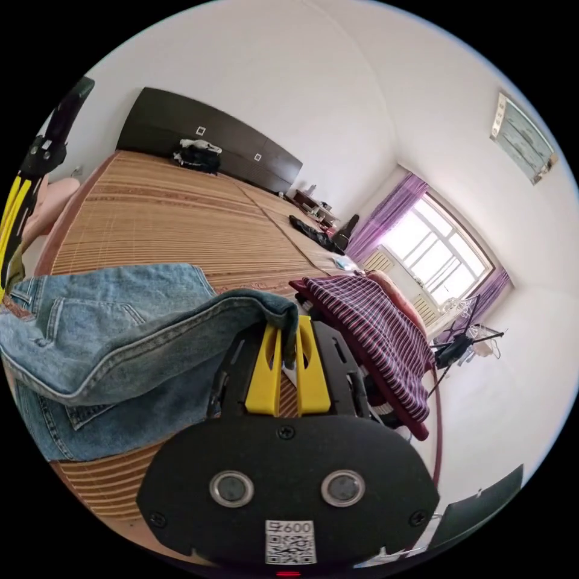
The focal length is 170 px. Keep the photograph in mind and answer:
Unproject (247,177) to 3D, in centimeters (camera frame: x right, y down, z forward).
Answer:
(-63.1, -180.6, 215.4)

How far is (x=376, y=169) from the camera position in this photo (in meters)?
3.623

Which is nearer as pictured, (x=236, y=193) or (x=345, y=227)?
(x=236, y=193)

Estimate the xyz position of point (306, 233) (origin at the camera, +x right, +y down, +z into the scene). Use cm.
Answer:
(16.5, -61.7, 155.7)

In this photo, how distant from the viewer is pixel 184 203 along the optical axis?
0.743 m

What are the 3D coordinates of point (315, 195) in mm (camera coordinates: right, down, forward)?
(591, -2302, 3408)

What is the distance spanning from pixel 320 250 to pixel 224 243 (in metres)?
0.983

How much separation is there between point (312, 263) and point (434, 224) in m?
5.297

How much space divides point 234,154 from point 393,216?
182.88 inches

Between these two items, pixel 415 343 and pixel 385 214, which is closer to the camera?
pixel 415 343

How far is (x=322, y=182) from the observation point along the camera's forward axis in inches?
125.39

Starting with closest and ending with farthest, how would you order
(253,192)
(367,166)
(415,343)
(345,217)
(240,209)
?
(415,343) → (240,209) → (253,192) → (367,166) → (345,217)

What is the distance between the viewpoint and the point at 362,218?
4.859 meters

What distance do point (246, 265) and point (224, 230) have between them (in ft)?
0.871

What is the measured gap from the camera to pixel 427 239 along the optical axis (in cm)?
393.2

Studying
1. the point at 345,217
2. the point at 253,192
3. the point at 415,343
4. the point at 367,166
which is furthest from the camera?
the point at 345,217

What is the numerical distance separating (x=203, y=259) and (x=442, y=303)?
5697mm

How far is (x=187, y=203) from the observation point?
756mm

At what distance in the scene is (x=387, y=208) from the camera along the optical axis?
4.291m

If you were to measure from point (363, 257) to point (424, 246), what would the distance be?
6.519ft

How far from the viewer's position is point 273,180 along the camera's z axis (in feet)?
8.069

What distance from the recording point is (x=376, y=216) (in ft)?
14.882

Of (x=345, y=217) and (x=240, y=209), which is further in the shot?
(x=345, y=217)
